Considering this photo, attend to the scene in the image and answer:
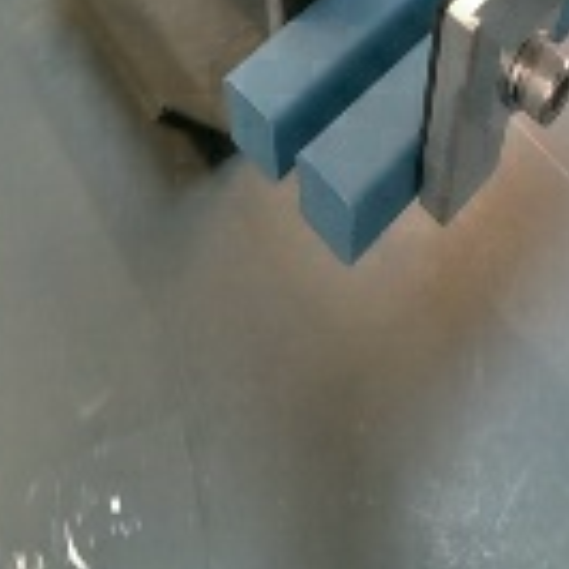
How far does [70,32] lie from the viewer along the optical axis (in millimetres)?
318

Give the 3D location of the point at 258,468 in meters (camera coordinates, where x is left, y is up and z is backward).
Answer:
(0.008, -0.045, -0.224)

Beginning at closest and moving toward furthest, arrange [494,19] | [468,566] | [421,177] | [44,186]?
[494,19]
[421,177]
[468,566]
[44,186]

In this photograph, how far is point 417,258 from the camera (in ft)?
0.83

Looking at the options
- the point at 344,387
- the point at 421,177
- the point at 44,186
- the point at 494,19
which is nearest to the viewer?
the point at 494,19

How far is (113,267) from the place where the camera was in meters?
0.26

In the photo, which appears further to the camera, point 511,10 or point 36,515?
point 36,515

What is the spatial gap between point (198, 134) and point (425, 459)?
13.9 centimetres

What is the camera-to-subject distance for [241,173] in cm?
27.6

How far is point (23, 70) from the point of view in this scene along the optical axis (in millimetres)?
308

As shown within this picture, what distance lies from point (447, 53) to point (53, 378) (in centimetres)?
17.8

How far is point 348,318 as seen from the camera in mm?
244

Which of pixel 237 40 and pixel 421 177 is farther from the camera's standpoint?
pixel 237 40

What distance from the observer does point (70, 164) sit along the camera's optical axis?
283 millimetres

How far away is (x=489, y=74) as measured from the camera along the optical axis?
0.11m

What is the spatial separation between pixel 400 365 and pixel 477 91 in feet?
0.42

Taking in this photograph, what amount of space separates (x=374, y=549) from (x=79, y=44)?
217 millimetres

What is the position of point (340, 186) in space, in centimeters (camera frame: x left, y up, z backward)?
(-1.1, 1.4, -12.9)

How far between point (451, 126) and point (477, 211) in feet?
0.48

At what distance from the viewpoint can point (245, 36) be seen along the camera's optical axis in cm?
29.9

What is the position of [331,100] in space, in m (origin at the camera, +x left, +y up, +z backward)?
(-0.010, 0.030, -0.144)

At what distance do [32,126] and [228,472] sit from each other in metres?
0.15

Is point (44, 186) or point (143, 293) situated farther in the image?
point (44, 186)
